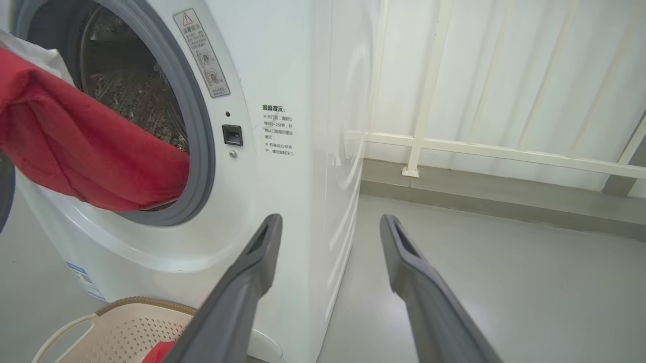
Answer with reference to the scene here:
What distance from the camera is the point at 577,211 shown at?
0.92 meters

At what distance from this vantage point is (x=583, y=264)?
0.73 m

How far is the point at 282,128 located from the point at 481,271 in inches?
30.37

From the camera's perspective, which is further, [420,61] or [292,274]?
[420,61]

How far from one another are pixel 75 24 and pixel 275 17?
34.8 cm

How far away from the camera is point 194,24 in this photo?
22.2 centimetres

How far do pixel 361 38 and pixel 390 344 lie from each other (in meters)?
0.57

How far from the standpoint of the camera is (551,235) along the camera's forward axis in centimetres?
87.2

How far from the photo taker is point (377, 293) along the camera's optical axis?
62.6 cm

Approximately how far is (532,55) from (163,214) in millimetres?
1177

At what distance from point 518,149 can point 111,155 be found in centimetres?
120.9

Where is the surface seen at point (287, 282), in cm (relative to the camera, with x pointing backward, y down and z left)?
(-31.4, 13.1, 4.1)

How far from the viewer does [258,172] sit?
254 millimetres

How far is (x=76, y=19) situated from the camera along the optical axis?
0.32 meters

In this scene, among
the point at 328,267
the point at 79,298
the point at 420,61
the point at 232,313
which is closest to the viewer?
the point at 232,313

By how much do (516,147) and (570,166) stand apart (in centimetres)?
19.9

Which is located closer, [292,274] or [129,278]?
[292,274]

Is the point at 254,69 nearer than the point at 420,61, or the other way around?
the point at 254,69

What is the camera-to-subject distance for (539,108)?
0.88 m

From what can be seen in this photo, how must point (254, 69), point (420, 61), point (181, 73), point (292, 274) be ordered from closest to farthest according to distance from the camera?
point (254, 69), point (181, 73), point (292, 274), point (420, 61)

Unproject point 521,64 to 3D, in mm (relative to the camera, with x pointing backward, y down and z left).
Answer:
(-843, -407, -716)

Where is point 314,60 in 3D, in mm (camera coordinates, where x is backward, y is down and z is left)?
(-194, -94, 4)

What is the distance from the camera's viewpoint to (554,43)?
78.9 centimetres
